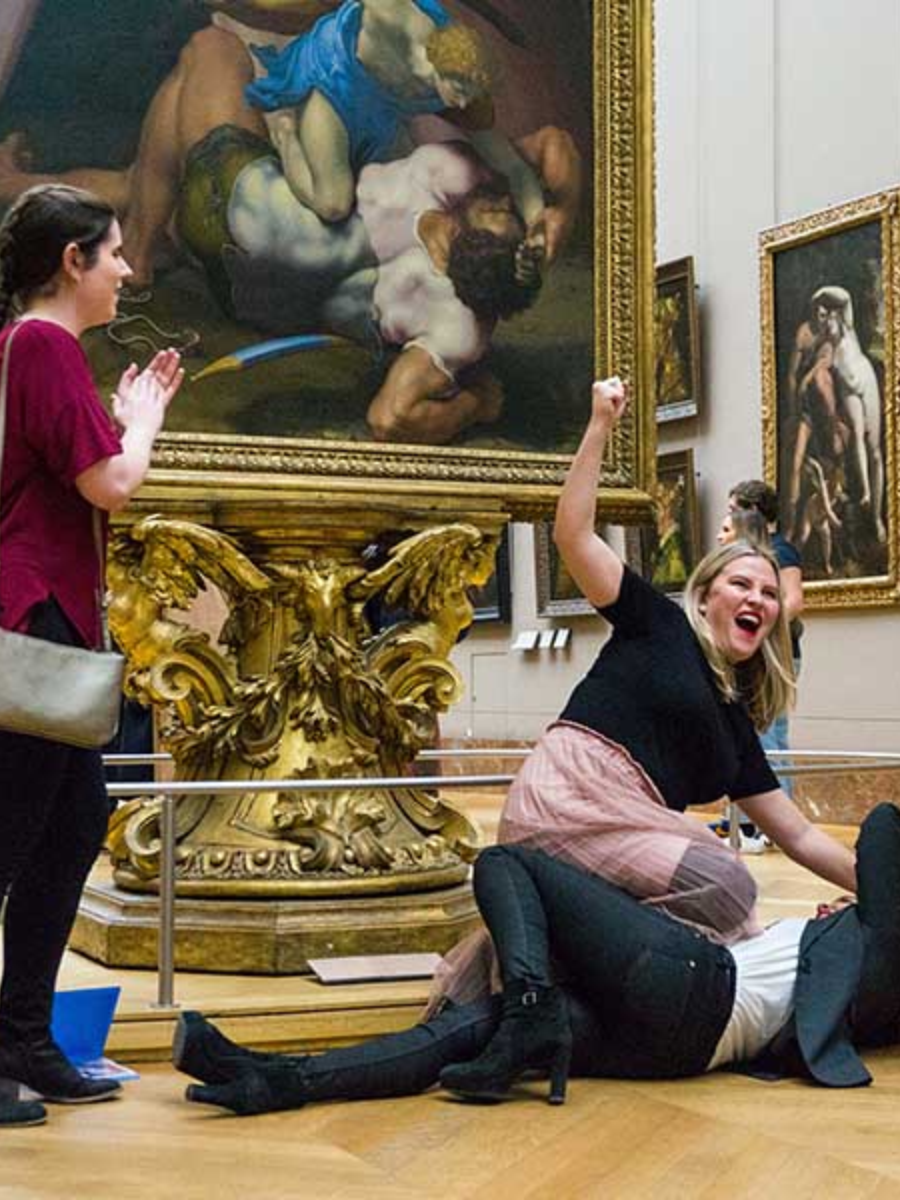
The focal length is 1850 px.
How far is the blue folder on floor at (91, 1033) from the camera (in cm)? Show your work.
Edge pixels: (116, 986), (117, 1085)
Actual span ≈ 21.2 cm
Apparent span = √((117 - 116)² + (1085 - 986)²) = 99 px
Depth = focal length · actual span / apparent span = 1850 · 21.2 / 99 = 396.2 cm
